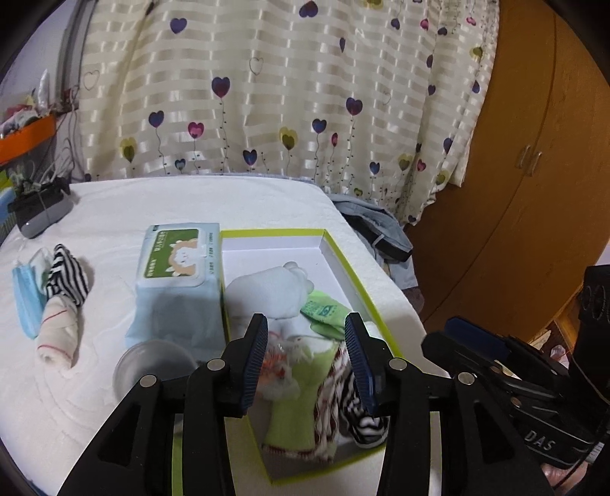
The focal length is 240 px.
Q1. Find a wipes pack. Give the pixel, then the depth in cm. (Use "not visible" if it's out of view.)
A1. x=179, y=279, 17.5 cm

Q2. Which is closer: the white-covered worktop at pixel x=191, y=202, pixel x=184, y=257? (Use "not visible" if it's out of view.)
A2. pixel x=184, y=257

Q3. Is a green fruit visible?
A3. no

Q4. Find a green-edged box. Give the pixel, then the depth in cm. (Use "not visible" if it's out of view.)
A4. x=345, y=263, 30.0 cm

